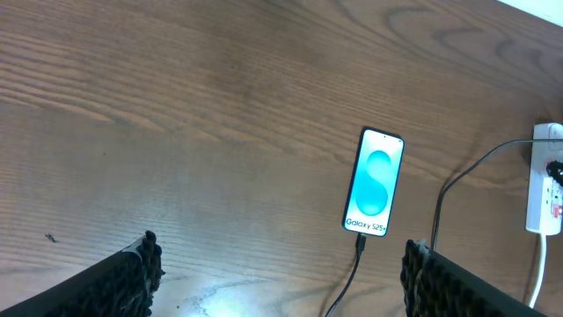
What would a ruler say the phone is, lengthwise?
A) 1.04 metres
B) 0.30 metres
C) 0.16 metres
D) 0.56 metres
C
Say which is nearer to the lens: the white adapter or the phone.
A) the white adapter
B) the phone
B
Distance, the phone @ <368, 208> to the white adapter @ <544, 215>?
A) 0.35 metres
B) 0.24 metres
A
